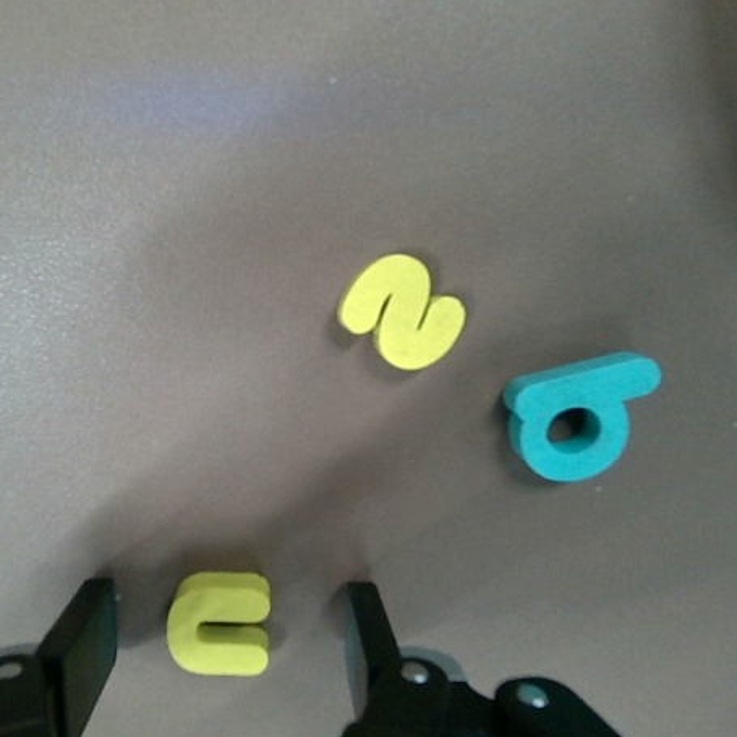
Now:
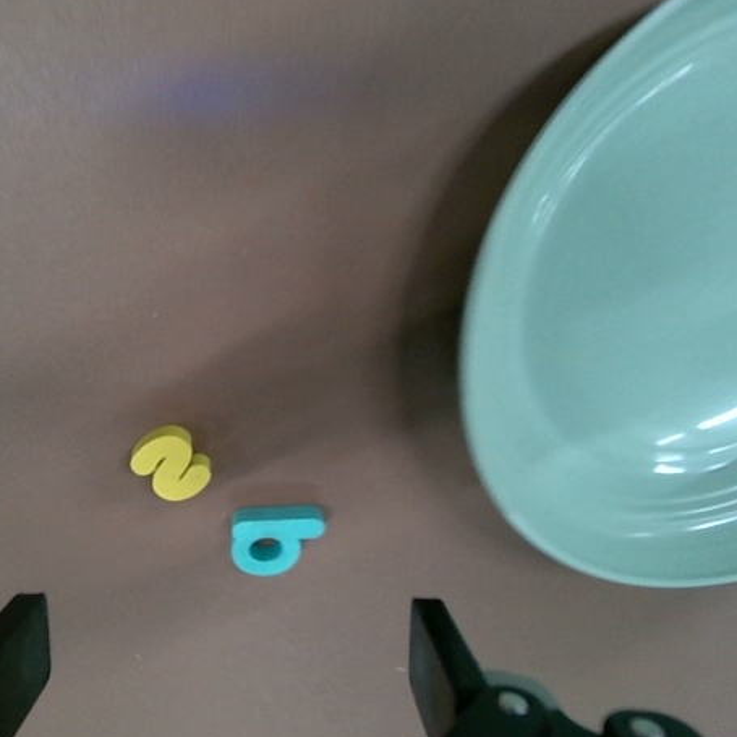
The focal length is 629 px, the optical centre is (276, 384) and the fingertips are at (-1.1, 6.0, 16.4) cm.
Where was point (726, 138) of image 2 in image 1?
out of view
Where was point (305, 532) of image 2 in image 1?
[630, 385]
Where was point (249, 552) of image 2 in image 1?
[548, 440]
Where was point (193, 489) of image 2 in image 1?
[441, 343]
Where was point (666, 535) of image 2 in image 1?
out of view
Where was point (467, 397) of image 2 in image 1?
out of view
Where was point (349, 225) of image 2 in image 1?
out of view
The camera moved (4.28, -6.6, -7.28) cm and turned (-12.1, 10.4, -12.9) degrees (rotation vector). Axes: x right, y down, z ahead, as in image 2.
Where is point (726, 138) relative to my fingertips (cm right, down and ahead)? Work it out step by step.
Same point in image 1: out of view, so can't triangulate
Depth ≈ 17.5 cm
Right of the camera ≈ 12.7 cm
Down from the camera ≈ -7.0 cm
Offset = (right, down, depth) - fingertips = (12.7, -7.0, 17.5) - (-1.1, 6.0, 16.4) = (13.8, -13.0, 1.1) cm
Would the fingertips close on that exact spot? no
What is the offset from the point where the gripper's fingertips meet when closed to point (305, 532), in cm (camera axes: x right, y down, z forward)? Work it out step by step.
Same point in image 1: (630, 385)
Lens distortion: small
Corrected for the turn = (630, 385) rotated by (12.1, -10.4, 12.9) degrees = (501, 318)
Shift in y = 318 - 532 = -214 px
Pixels from centre = 318 - 384 = -66 px
Depth = (focal length * move down - pixels from centre * move ahead) / shift = (629 * (-6.6) - (-66) * (-7.28)) / (-214) = (-4151.4 - 480.48) / (-214) = -4631.88 / (-214) = 21.6 cm
Right of the camera = (x - centre x) * depth / focal length = (305 - 276) * 21.6 / 629 = 1.0 cm
Down from the camera = (y - centre y) * depth / focal length = (532 - 384) * 21.6 / 629 = 5.1 cm
Offset = (right, down, depth) - fingertips = (1.0, 5.1, 21.6) - (-1.1, 6.0, 16.4) = (2.1, -0.9, 5.2) cm
Would the fingertips close on that exact spot? no
